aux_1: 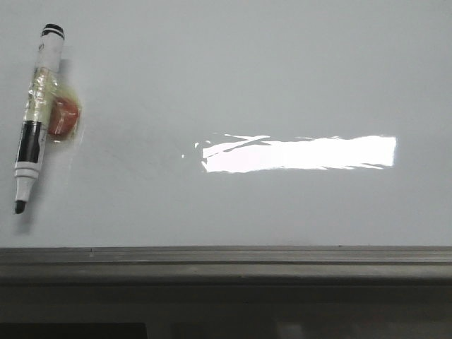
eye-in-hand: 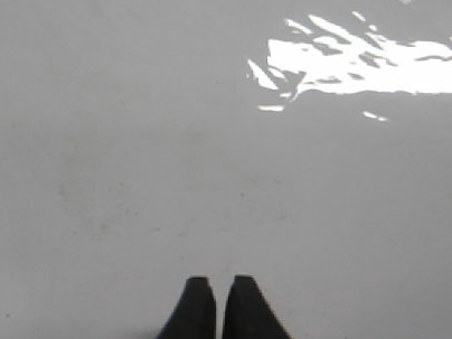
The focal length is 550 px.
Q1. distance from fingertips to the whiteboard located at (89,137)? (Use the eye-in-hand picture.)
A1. 6.7 centimeters

